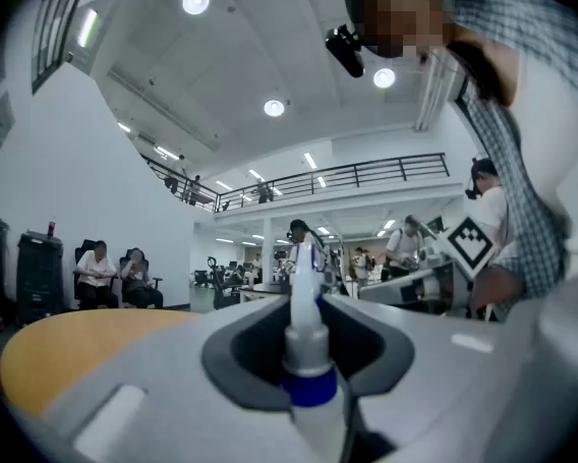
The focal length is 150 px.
the surface at x=383, y=152 distance to camera ... 3.13 m
farther object (the surface at x=313, y=116 | the surface at x=264, y=161) ... the surface at x=264, y=161
the surface at x=315, y=114 vs the surface at x=364, y=163 farther ... the surface at x=315, y=114
d(the surface at x=315, y=114, the surface at x=313, y=116) ... 0.09 m
the surface at x=225, y=154 rearward offset from the surface at x=392, y=102 ... 1.72 m
